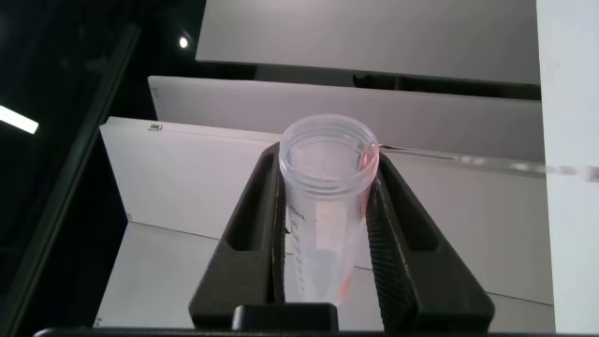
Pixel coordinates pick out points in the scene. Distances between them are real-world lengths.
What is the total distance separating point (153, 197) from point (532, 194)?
1173mm

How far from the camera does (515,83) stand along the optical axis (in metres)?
1.28

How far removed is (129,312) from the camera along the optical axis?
43.74 inches

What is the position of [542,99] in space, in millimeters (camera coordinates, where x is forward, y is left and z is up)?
(328, -272, 74)

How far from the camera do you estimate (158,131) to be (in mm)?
985

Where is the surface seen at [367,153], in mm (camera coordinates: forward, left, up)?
(110, -27, 5)

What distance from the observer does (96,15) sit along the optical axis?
111.24 inches

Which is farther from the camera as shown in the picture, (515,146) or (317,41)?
(317,41)

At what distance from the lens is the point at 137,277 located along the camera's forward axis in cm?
114.6

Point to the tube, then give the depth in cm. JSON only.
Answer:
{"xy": [327, 215], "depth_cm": 10.7}

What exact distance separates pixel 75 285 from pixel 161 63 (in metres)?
2.27

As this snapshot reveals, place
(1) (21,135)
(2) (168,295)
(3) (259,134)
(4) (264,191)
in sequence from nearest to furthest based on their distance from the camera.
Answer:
(4) (264,191)
(3) (259,134)
(2) (168,295)
(1) (21,135)

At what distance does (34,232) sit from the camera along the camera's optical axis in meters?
2.86

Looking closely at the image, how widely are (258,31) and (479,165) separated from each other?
1200 millimetres

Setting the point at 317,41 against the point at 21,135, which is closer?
the point at 317,41

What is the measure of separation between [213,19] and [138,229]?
110.4cm

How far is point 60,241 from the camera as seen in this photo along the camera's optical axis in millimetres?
2894

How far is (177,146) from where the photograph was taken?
0.98 metres
